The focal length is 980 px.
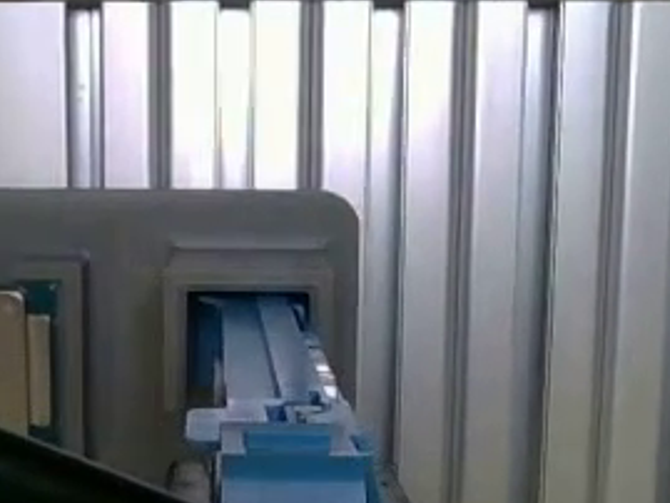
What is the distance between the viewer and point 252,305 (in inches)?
8.59

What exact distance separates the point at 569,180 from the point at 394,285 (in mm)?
54

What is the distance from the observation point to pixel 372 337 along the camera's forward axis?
26.9cm

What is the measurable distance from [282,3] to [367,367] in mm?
100

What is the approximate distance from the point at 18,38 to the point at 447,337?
0.140 metres

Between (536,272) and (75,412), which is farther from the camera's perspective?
(536,272)

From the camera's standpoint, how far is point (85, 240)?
25.2 centimetres

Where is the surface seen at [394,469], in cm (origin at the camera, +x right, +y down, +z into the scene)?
(1.6, 6.0, 27.3)

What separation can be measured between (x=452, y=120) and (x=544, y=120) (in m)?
0.025

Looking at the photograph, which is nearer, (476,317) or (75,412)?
(75,412)

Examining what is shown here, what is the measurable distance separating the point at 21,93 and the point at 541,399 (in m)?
0.163

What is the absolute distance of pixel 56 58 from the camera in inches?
9.94

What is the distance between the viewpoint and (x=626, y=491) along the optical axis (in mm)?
281

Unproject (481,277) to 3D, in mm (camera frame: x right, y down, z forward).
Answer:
(38, 7, 270)

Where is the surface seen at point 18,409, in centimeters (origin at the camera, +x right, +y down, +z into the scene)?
(-8.1, 4.0, 24.3)

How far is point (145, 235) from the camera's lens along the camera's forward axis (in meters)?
0.254

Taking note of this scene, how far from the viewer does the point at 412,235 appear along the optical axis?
0.267 meters

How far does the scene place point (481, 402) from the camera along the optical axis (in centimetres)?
27.4

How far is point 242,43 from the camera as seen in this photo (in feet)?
0.845

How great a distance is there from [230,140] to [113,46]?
0.040 metres
